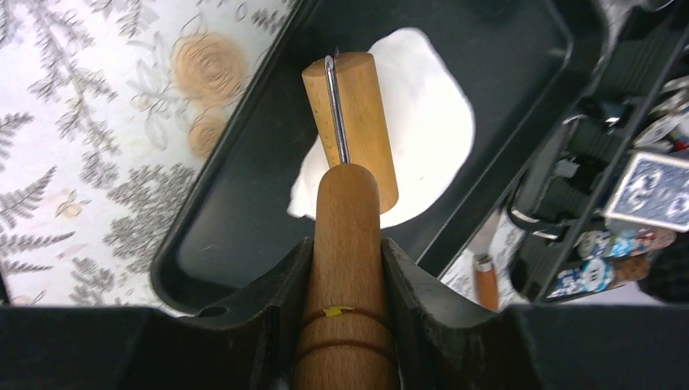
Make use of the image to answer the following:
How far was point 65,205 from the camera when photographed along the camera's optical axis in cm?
20.2

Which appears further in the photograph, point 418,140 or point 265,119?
point 418,140

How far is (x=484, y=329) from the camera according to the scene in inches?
1.64

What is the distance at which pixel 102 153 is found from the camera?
19.7cm

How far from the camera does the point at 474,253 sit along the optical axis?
1.263 ft

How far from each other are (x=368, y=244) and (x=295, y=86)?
0.464ft

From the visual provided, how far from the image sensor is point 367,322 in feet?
0.32

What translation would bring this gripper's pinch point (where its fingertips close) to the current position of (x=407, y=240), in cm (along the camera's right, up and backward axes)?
(5.7, -2.1, -18.5)

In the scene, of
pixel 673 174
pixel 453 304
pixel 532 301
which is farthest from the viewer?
pixel 532 301

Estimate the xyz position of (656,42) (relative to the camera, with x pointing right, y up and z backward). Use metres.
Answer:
(0.255, 0.129, -0.288)

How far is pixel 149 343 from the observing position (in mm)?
35

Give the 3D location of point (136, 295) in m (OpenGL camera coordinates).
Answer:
(-0.151, -0.069, -0.249)

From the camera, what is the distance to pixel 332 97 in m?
0.17

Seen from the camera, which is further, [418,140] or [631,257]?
[631,257]

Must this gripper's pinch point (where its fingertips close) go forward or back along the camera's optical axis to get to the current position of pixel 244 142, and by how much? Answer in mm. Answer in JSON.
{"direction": "forward", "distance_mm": 77}

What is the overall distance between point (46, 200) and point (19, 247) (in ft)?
0.12

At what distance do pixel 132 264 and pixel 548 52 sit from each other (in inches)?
14.15

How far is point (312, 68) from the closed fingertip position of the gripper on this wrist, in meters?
0.10

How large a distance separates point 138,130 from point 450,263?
27.7cm

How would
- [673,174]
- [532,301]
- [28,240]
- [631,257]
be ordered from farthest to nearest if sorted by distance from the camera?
[631,257], [532,301], [673,174], [28,240]

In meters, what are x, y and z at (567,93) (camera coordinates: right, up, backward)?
(0.190, 0.091, -0.301)

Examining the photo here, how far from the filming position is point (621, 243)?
0.39 meters

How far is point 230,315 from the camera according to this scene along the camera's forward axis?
0.225 feet

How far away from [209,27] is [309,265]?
0.15 meters

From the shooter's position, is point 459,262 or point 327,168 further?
point 459,262

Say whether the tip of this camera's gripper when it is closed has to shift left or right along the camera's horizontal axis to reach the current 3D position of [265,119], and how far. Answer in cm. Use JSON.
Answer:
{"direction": "left", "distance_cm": 5.2}

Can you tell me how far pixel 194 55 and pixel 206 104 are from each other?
27mm
